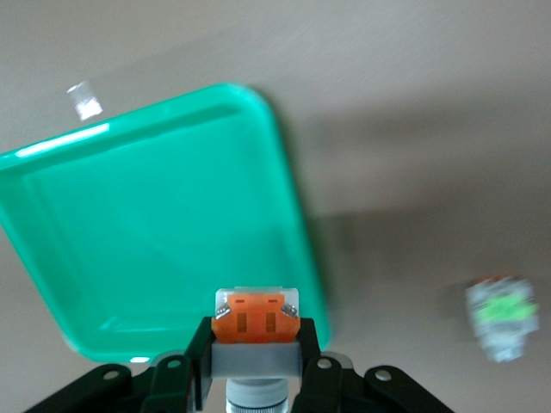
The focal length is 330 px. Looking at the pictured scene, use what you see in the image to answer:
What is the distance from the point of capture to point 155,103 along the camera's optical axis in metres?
0.295

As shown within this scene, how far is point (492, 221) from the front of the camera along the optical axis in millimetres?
265

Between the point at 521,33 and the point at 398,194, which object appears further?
the point at 398,194

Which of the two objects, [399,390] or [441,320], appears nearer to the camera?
[399,390]

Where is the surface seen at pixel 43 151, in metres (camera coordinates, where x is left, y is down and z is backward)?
(0.234, -0.059, -0.329)

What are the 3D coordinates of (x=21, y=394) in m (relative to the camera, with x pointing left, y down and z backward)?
(0.447, 0.321, -0.578)

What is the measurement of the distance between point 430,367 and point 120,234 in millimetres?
357

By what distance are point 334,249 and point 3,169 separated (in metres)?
0.348

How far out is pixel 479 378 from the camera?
12.90 inches

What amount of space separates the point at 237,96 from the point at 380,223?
0.160 meters

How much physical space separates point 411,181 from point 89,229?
34.2cm

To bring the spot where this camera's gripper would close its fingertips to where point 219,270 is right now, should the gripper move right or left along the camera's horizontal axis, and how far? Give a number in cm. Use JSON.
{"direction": "left", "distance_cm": 5.1}

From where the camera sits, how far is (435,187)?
26.6cm

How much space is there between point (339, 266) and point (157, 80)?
0.234 metres

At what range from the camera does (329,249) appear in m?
0.311

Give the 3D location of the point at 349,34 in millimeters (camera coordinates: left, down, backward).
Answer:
(-52, -126, -239)

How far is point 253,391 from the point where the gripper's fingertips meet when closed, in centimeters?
2.7

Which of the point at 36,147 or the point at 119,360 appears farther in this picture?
the point at 119,360

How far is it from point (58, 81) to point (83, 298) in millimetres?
256

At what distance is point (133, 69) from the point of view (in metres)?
0.290

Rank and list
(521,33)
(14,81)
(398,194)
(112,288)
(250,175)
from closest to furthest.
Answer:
1. (521,33)
2. (398,194)
3. (250,175)
4. (14,81)
5. (112,288)

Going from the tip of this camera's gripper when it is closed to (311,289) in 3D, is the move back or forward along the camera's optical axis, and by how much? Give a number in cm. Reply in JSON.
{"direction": "forward", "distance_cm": 13.1}

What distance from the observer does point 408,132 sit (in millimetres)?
255

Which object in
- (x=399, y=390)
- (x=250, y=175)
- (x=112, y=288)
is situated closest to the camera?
(x=399, y=390)

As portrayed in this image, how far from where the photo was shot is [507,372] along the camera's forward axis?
1.040 ft

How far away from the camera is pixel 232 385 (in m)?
0.145

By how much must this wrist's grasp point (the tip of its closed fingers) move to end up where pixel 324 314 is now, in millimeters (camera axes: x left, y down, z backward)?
(-53, 34, -143)
